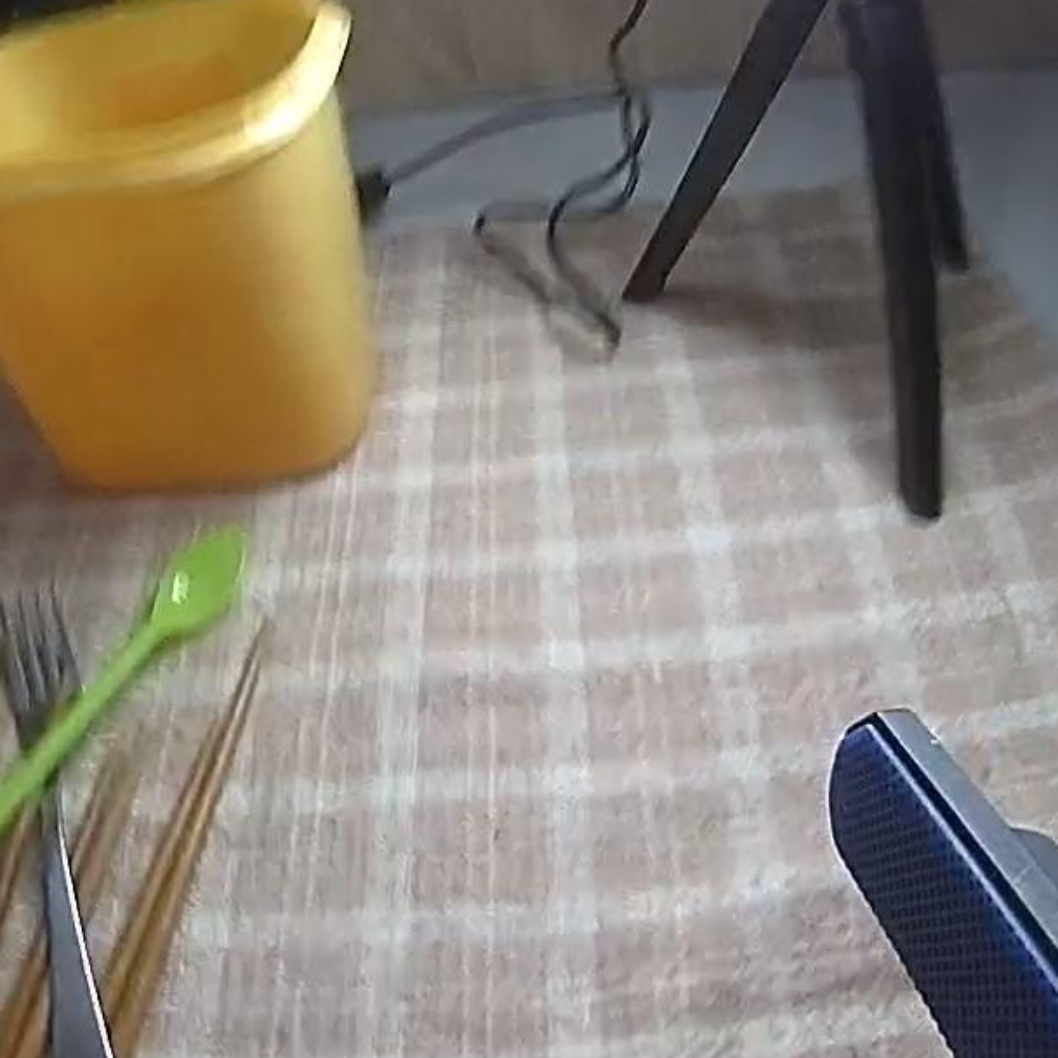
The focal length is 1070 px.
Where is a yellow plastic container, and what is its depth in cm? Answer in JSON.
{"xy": [125, 191], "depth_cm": 28.0}
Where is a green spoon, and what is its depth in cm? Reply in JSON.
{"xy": [193, 591], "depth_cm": 33.6}
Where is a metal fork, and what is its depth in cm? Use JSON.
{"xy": [39, 645], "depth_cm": 33.7}
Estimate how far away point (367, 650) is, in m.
0.32
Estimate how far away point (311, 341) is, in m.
0.34
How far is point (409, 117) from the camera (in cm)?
57.0
